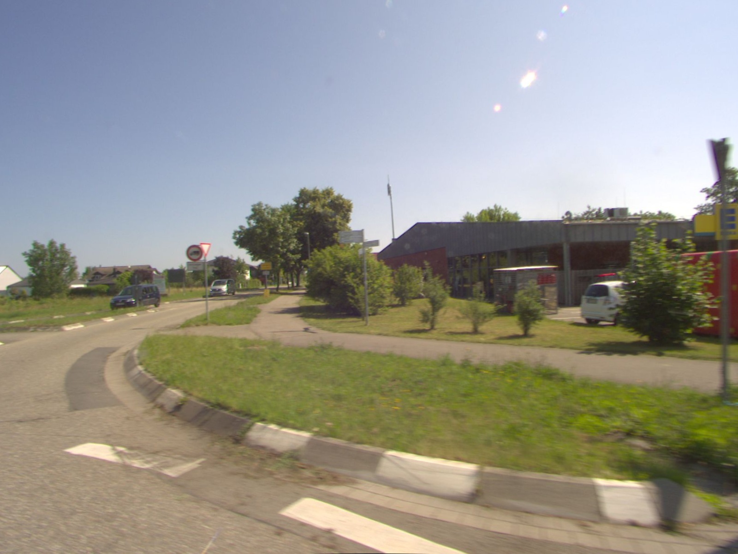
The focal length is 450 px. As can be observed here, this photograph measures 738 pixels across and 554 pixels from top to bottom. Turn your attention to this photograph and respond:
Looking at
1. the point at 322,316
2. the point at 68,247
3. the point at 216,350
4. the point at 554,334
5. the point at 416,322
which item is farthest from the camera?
the point at 68,247

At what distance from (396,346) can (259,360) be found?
151 inches

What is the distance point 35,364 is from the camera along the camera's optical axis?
875cm

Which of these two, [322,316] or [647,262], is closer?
[647,262]

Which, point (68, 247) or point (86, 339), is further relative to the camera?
point (68, 247)

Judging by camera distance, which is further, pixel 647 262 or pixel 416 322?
pixel 416 322

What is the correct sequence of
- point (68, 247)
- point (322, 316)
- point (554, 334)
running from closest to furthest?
point (554, 334) < point (322, 316) < point (68, 247)

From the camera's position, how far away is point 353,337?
12554mm

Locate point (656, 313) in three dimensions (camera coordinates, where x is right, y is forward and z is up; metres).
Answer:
(6.36, 10.01, -0.77)

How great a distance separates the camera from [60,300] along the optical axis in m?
38.9

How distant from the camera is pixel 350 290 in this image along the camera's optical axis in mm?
19907

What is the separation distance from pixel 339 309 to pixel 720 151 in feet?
54.0

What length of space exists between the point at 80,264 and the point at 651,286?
4843 cm

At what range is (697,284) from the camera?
10236mm

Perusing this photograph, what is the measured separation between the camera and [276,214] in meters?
44.3

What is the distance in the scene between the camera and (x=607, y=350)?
372 inches

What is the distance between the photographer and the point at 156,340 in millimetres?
10480

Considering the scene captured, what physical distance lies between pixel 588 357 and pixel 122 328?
1472 cm

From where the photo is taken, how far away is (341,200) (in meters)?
51.0

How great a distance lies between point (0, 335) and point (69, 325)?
2373 mm

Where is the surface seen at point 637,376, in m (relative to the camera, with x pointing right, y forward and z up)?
(4.11, 6.90, -1.47)

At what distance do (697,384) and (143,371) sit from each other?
8.30 metres

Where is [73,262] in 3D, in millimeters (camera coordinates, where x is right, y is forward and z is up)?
(-28686, 43952, 1297)
